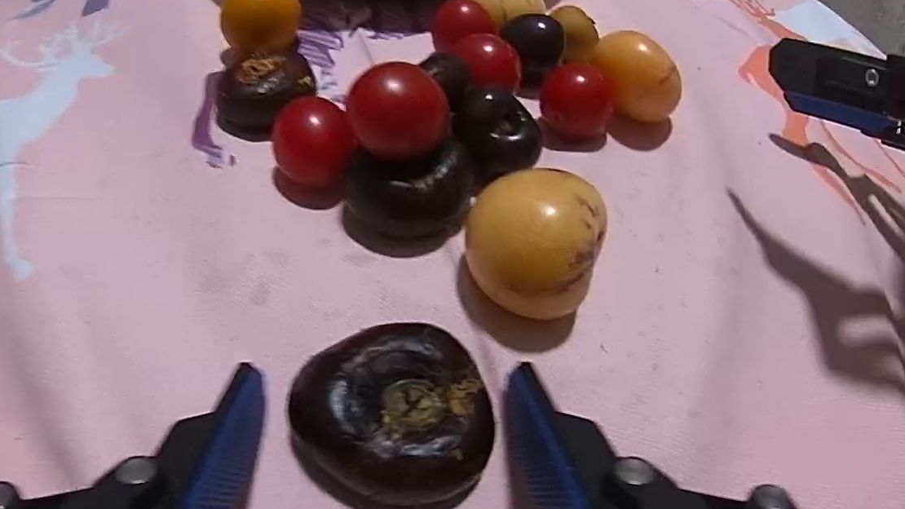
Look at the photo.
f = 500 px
[request] In this image, would the dark purple fruit at 388,409 be right or left of the pale yellow fruit at 537,229?
[reply] left
[request] Is the width of the pale yellow fruit at 537,229 greater than 0.014 m? (yes/no)
[reply] yes
[request] On screen, must the pale yellow fruit at 537,229 move down or up to reach the dark purple fruit at 388,409?
[reply] down
[request] Is the dark purple fruit at 388,409 narrow enough for a 0.09 m grip? (yes/no)
[reply] yes
